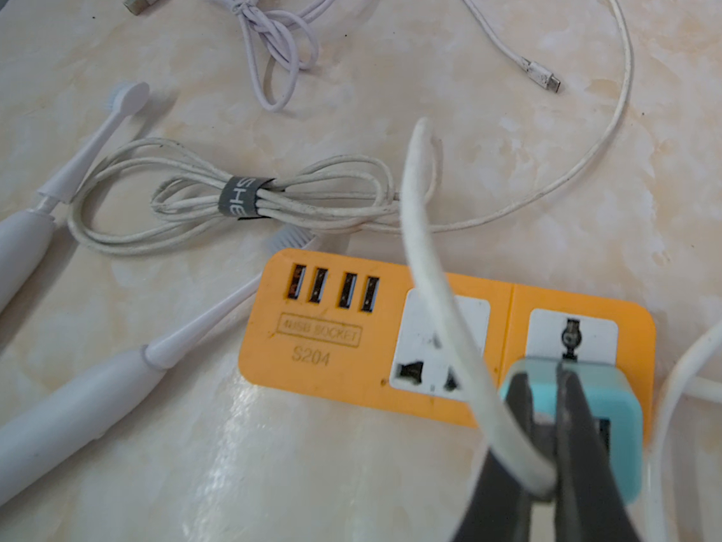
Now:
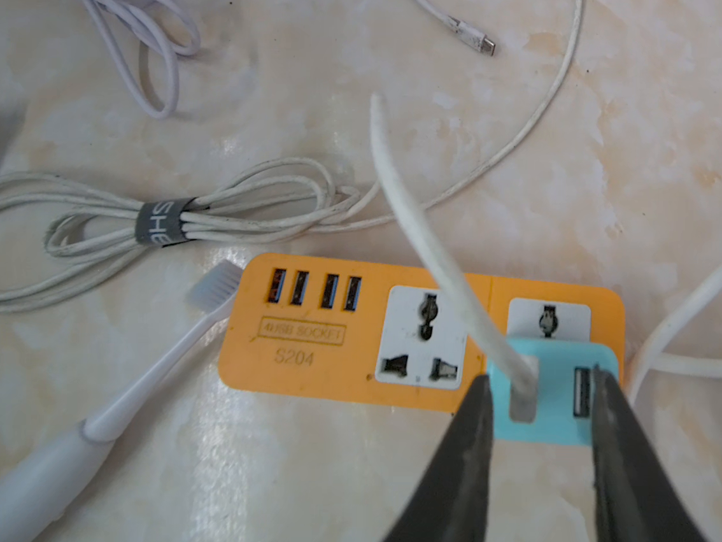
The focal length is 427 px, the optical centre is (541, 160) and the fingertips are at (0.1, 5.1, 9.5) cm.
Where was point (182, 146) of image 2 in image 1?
[283, 137]
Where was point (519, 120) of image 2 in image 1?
[576, 148]
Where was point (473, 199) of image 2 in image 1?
[525, 211]
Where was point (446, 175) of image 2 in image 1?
[503, 187]
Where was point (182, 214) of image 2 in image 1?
[258, 190]
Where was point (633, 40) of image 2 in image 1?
[688, 93]
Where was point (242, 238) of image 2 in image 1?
[303, 221]
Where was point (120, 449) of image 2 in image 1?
[167, 384]
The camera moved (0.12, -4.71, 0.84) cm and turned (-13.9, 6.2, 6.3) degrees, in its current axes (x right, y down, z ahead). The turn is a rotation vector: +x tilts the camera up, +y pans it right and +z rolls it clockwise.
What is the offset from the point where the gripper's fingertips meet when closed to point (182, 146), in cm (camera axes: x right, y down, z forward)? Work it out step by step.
Match in image 1: (283, 137)
Lens distortion: small
Without the rotation = (283, 137) rotated by (13.9, -6.2, -6.3) degrees = (197, 59)
Parallax in y = 59 - 146 = -87 px
Pixels from centre = 59 - 160 = -101 px
Depth = (focal length * move down - pixels from centre * move ahead) / parallax = (427 * (-4.71) - (-101) * 0.84) / (-87) = (-2011.17 - (-84.84)) / (-87) = -1926.33 / (-87) = 22.1 cm
Right of the camera = (x - centre x) * depth / focal length = (182 - 541) * 22.1 / 427 = -18.6 cm
Down from the camera = (y - centre y) * depth / focal length = (146 - 160) * 22.1 / 427 = -0.7 cm
From the fingertips = (right, down, depth) - fingertips = (-18.6, -0.7, 22.1) - (0.1, 5.1, 9.5) = (-18.7, -5.8, 12.6) cm
Between the fingers? no
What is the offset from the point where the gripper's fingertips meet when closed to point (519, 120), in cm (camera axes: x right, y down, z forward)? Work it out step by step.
Match in image 1: (576, 148)
Lens distortion: small
Without the rotation = (576, 148) rotated by (13.9, -6.2, -6.3) degrees = (523, 40)
Parallax in y = 40 - 120 = -80 px
Pixels from centre = 40 - 160 = -120 px
Depth = (focal length * move down - pixels from centre * move ahead) / parallax = (427 * (-4.71) - (-120) * 0.84) / (-80) = (-2011.17 - (-100.8)) / (-80) = -1910.37 / (-80) = 23.9 cm
Right of the camera = (x - centre x) * depth / focal length = (519 - 541) * 23.9 / 427 = -1.2 cm
Down from the camera = (y - centre y) * depth / focal length = (120 - 160) * 23.9 / 427 = -2.2 cm
From the fingertips = (right, down, depth) - fingertips = (-1.2, -2.2, 23.9) - (0.1, 5.1, 9.5) = (-1.3, -7.3, 14.4) cm
Between the fingers? no
